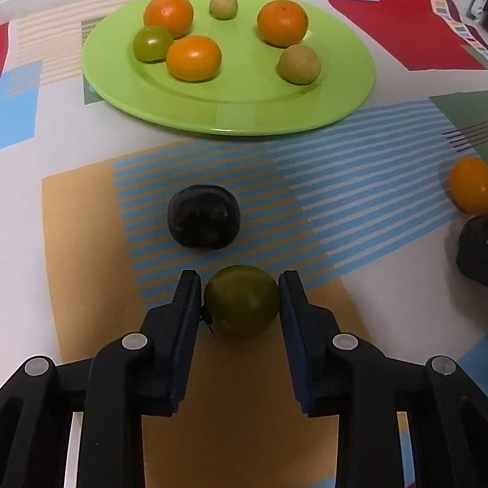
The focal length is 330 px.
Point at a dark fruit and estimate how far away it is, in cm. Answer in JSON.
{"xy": [202, 213], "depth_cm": 13.0}
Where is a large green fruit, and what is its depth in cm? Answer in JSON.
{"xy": [241, 298], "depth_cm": 10.7}
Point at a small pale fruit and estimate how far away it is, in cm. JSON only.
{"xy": [298, 67], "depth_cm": 20.2}
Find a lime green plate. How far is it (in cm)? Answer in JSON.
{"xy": [247, 98], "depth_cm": 20.1}
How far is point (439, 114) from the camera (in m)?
0.228
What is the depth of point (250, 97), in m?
0.202
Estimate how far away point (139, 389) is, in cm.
6.5
